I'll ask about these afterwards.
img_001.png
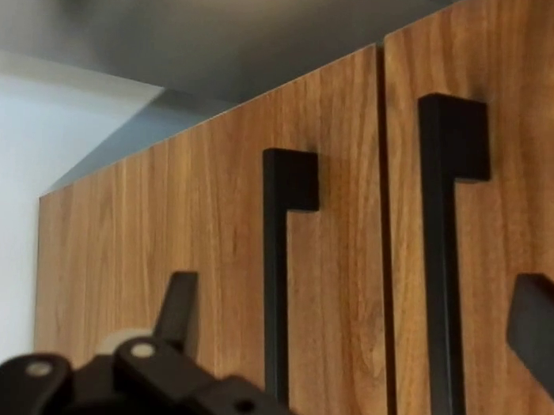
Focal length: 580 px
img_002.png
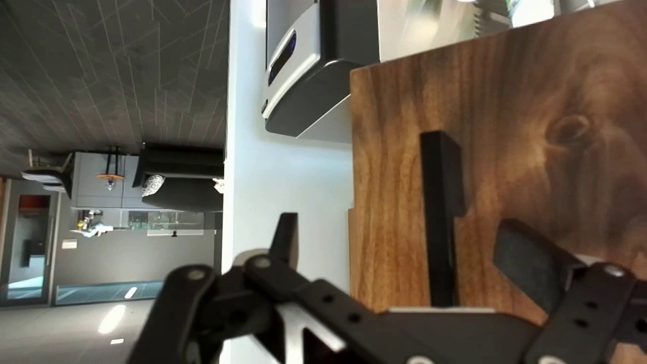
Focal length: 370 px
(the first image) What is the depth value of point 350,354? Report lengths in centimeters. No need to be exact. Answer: about 30 centimetres
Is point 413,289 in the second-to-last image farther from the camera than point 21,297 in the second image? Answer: no
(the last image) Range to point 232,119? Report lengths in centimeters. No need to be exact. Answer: about 96 centimetres
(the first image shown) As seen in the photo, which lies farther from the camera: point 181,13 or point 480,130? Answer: point 181,13
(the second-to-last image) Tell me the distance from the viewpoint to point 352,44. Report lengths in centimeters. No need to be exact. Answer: about 69 centimetres
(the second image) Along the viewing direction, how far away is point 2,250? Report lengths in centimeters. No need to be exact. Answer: about 635 centimetres
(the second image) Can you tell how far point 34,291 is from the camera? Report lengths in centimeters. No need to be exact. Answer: about 638 centimetres
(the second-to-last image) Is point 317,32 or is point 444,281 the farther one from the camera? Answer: point 317,32
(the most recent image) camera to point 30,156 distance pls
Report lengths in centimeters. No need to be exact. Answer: about 554 centimetres
